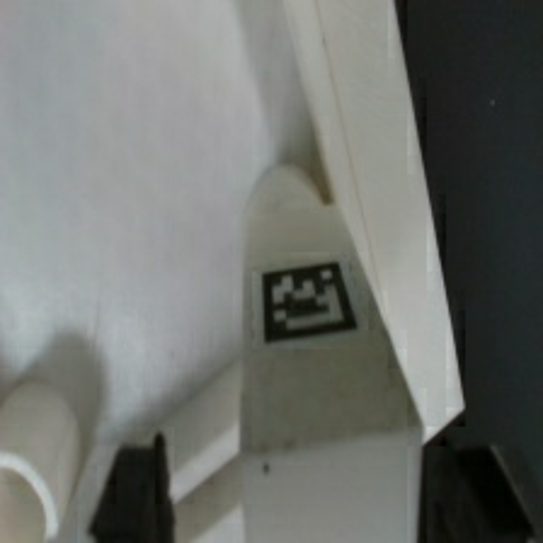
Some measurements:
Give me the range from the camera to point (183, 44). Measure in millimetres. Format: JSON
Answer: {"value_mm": 136}
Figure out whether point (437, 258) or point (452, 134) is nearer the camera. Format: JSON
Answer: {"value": "point (437, 258)"}
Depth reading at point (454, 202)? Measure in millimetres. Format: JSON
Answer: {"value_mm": 160}
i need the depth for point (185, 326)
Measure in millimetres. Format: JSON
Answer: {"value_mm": 160}
